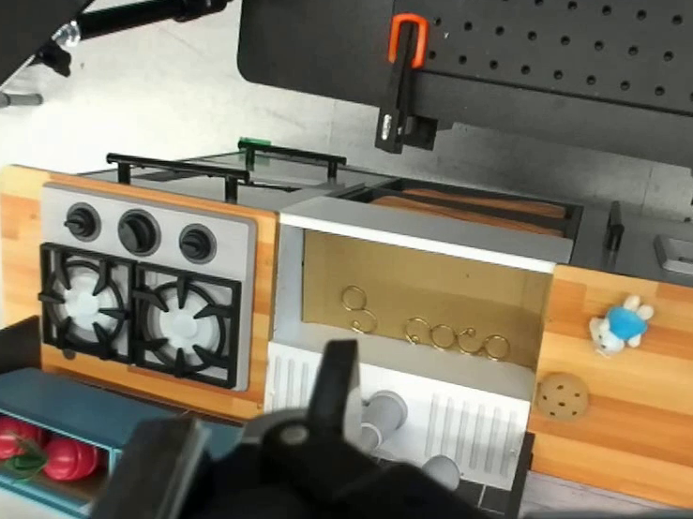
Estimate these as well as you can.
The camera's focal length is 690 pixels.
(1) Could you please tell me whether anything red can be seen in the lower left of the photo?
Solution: Yes, there are red items there.
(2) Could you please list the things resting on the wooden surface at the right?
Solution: A small plush toy and a round tan item with dark dots
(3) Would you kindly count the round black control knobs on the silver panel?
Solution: There are three black knobs.
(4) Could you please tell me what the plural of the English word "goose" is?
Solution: The plural of "goose" is "geese".
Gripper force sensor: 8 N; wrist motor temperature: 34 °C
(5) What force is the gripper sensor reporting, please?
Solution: The gripper force sensor is reporting 8 N.
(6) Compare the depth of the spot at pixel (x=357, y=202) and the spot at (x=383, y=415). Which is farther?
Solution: spot at pixel (x=357, y=202)
